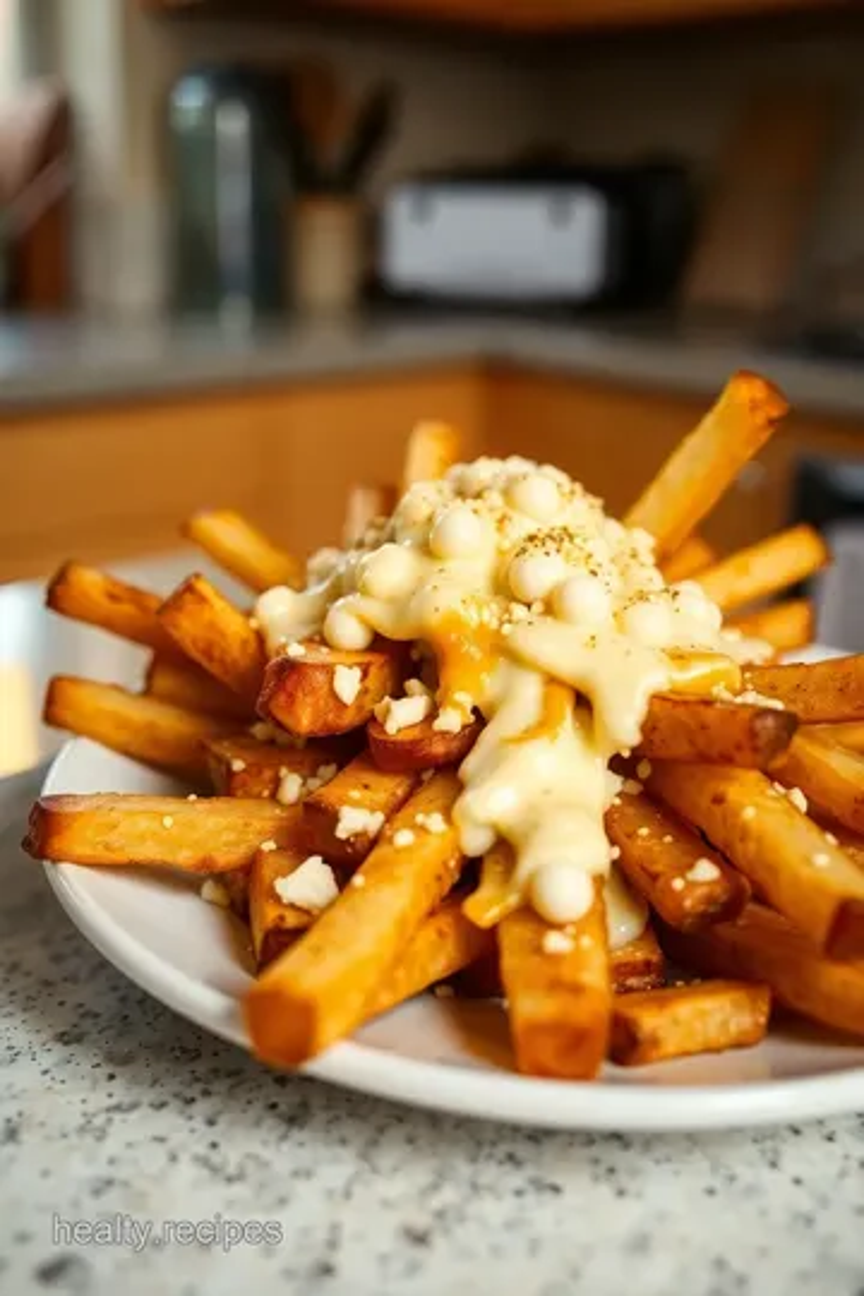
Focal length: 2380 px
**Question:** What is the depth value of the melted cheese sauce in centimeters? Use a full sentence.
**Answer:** The distance between the camera and the melted cheese sauce comes out to 50.8 centimetres.

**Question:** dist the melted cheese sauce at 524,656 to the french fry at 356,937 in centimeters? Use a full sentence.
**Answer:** As the crow flies, the melted cheese sauce at 524,656 to the french fry at 356,937 is 8.4 centimetres.

